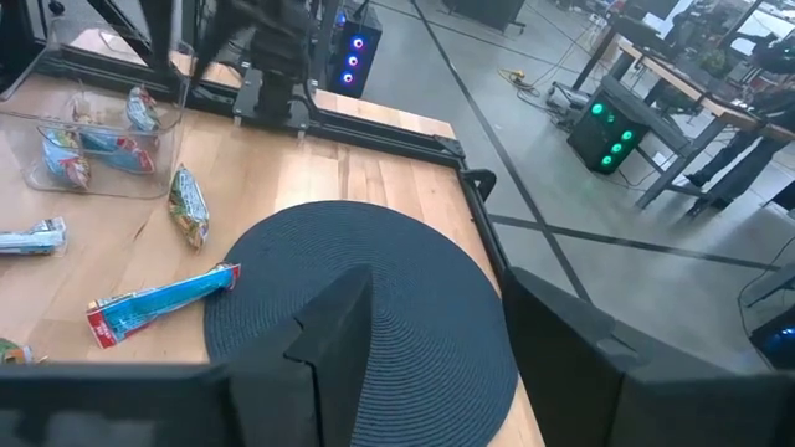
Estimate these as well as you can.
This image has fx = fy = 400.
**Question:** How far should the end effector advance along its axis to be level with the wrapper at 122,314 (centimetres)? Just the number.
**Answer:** 21.6

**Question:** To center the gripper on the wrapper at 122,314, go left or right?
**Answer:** left

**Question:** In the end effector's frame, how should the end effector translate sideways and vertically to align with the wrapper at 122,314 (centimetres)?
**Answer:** left by 26.2, then down by 15.4

